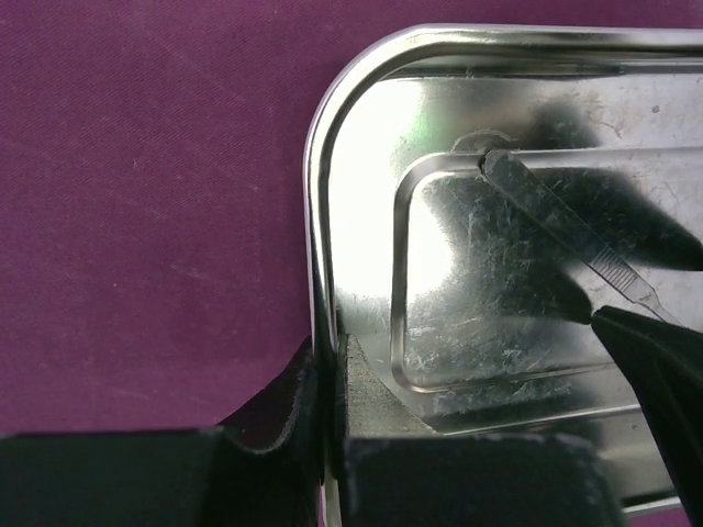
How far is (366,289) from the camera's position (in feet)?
0.50

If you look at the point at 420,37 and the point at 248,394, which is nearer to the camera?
the point at 420,37

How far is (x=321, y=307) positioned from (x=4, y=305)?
11.0 cm

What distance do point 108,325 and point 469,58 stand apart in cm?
14.9

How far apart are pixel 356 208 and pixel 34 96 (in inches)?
3.92

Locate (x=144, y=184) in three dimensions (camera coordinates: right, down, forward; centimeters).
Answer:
(-6.8, -2.6, 13.5)

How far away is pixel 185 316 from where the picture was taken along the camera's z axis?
6.04 inches

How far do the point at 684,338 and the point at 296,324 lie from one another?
0.13m

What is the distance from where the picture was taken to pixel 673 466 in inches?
5.18

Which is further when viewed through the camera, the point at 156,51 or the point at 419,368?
the point at 419,368

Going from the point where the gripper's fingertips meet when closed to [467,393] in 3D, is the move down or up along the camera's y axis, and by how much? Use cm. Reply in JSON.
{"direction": "down", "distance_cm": 2.8}

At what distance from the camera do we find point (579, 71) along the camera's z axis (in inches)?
5.29

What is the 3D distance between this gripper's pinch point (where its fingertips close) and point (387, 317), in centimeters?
2.2

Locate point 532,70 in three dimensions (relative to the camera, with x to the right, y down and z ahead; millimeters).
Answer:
(54, -61, 132)

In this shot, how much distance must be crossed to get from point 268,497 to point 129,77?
12.4cm

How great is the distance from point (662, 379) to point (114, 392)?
18.9 cm

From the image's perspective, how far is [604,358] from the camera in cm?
18.0

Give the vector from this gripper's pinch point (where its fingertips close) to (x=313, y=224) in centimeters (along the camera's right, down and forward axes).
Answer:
(-0.5, -3.7, -2.2)

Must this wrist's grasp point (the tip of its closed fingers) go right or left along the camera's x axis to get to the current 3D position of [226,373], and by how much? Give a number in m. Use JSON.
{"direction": "left", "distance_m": 0.043}

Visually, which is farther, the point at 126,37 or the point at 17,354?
the point at 17,354

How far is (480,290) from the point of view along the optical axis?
159 millimetres

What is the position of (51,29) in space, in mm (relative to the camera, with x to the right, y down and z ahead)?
(-85, -66, 117)

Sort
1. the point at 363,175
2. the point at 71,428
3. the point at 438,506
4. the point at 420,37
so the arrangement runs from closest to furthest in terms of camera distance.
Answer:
the point at 438,506 → the point at 420,37 → the point at 363,175 → the point at 71,428

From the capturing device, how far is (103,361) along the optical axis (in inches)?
6.12

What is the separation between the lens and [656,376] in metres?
0.13

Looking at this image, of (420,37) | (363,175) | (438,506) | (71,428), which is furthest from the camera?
(71,428)

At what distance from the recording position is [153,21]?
0.12 meters
